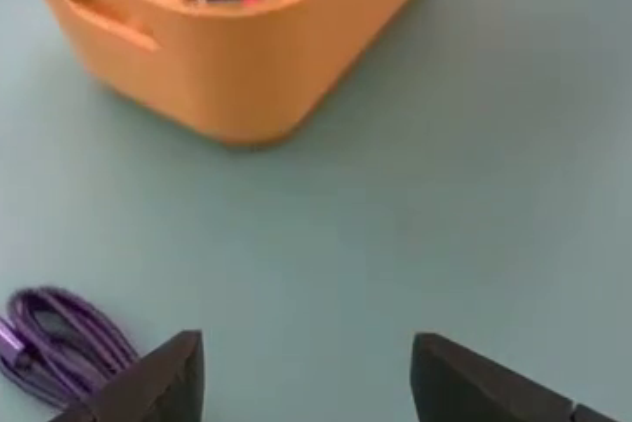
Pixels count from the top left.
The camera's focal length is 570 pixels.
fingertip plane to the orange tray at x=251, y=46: 10.2 centimeters
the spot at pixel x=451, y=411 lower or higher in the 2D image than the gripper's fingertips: lower
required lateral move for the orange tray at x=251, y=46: left
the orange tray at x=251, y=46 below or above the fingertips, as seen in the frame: above
